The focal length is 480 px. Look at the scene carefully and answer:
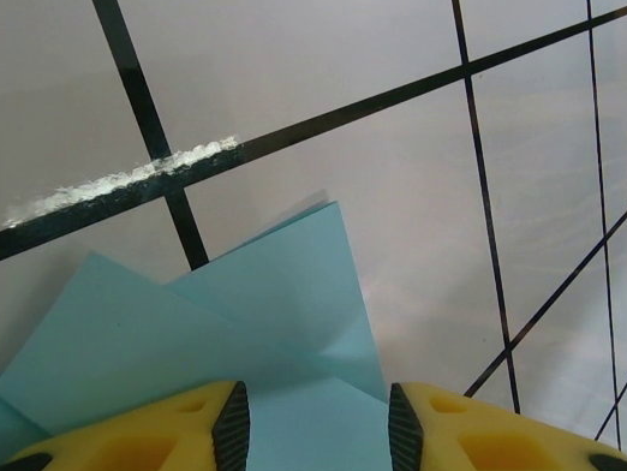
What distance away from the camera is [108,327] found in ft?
0.261

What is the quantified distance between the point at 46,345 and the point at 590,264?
0.739ft

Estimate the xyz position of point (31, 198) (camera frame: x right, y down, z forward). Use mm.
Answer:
(-42, -6, 70)

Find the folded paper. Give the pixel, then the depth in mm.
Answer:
(278, 299), 103 mm

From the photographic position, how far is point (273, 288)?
101mm

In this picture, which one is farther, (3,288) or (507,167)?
(507,167)

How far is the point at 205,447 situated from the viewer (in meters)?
0.066

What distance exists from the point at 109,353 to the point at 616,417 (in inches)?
11.36

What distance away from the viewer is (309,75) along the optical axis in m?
0.103

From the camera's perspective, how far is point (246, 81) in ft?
0.305

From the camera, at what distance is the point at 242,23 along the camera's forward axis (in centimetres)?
9.1

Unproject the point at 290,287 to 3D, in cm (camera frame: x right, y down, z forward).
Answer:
(-0.5, 1.1, 10.4)

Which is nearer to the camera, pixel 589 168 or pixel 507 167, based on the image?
pixel 507 167

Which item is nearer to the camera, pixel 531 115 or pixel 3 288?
pixel 3 288

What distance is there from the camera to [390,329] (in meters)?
0.129

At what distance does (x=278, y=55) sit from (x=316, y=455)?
0.090m

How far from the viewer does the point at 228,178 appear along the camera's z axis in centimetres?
9.2

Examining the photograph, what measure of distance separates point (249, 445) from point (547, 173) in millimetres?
150
